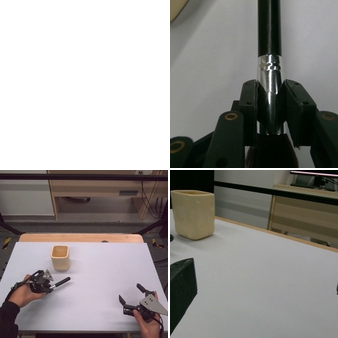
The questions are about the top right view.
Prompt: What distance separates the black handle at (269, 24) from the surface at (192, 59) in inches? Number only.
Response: 3.7

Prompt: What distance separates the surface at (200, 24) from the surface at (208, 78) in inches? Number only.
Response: 2.2

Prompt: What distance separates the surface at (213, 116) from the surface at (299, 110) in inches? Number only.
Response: 3.6

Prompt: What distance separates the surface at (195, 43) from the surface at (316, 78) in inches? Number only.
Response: 4.7

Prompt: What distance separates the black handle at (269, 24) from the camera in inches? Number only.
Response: 3.4

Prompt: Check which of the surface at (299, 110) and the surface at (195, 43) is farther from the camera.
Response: surface at (195, 43)

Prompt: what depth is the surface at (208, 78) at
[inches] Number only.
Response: 5.7

